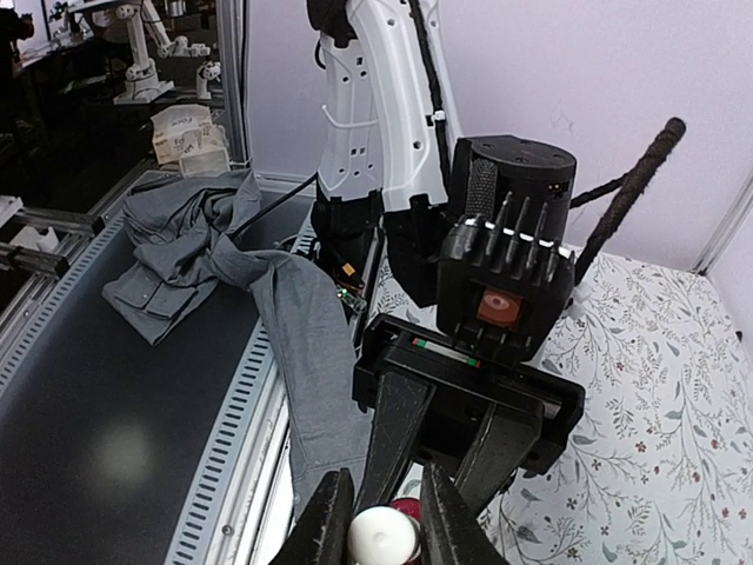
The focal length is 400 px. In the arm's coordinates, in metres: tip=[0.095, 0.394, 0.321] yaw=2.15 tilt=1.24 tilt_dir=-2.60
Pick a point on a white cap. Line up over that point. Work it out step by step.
White cap: pixel (382, 536)
Spot straight below the gripper: below the picture
Offset right in the picture: about -0.003 m
Offset up in the picture: about -0.017 m (measured in the arm's xy plane; from this camera angle, the point appears above the landing spot)
Picture right, in the arm's axes = (cos(yaw), sin(yaw)) = (cos(2.15), sin(2.15)) = (-0.547, 0.837)
Picture up, in the arm's axes = (-sin(yaw), cos(yaw)) = (-0.837, -0.547)
Move = offset right * picture right + offset up * picture up = -0.003 * (-0.547, 0.837) + (-0.017) * (-0.837, -0.547) = (0.016, 0.007) m
Target = tip + move = (0.095, 0.394) + (0.016, 0.007) = (0.111, 0.401) m
Length of the move = sqrt(0.016^2 + 0.007^2) = 0.017 m
Lined up before moving (within 0.02 m)? 0.017 < 0.02, so yes
